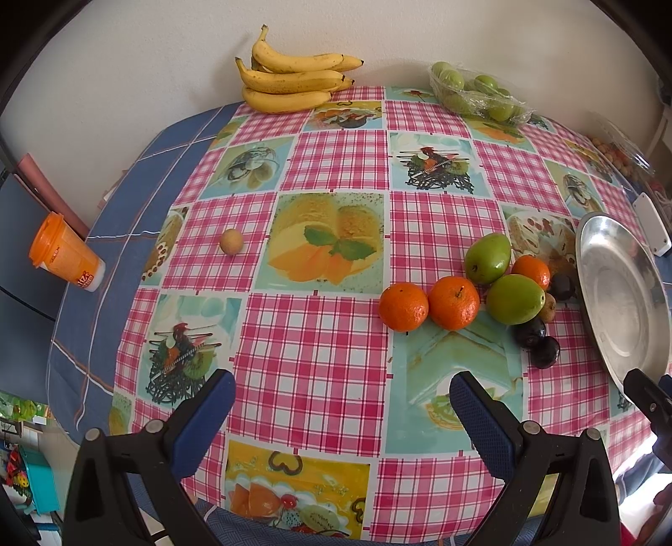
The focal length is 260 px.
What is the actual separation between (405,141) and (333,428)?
338 mm

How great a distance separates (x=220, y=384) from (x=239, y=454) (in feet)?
0.408

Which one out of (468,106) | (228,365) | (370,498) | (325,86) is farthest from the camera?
(325,86)

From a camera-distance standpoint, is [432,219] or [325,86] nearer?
[432,219]

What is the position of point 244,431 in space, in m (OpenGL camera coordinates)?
(-0.077, -0.108, -0.176)

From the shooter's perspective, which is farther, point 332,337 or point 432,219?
point 432,219

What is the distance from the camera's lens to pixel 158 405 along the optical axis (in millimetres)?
189

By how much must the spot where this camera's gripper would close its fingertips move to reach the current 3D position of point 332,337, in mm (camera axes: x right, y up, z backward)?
(-6, 2, -71)

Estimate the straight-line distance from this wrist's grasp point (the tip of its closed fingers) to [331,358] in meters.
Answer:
0.066

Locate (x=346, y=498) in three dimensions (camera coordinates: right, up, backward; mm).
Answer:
(4, -149, -148)

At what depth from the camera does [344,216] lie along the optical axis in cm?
24.9

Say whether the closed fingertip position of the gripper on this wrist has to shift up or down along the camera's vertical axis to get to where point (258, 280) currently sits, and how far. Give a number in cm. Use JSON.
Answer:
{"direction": "up", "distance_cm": 4.9}

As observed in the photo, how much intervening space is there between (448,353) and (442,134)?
300mm

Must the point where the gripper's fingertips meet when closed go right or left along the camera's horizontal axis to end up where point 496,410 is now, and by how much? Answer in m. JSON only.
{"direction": "right", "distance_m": 0.055}

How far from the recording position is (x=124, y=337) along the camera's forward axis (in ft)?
0.732

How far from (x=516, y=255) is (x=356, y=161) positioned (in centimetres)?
21.0

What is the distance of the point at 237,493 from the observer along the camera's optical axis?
0.500 ft

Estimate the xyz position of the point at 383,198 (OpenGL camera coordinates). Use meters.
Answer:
(0.045, 0.103, -0.254)

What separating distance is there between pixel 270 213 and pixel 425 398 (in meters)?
0.232

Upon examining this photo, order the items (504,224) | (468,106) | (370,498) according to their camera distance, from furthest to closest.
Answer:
(468,106), (504,224), (370,498)

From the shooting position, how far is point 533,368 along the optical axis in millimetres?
169

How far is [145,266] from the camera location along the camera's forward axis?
26.0 centimetres

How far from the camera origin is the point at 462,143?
11.14 inches

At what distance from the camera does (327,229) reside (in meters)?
0.245

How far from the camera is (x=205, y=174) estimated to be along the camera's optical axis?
1.032ft

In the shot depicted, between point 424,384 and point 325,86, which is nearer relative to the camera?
point 424,384

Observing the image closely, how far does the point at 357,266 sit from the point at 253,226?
124 millimetres
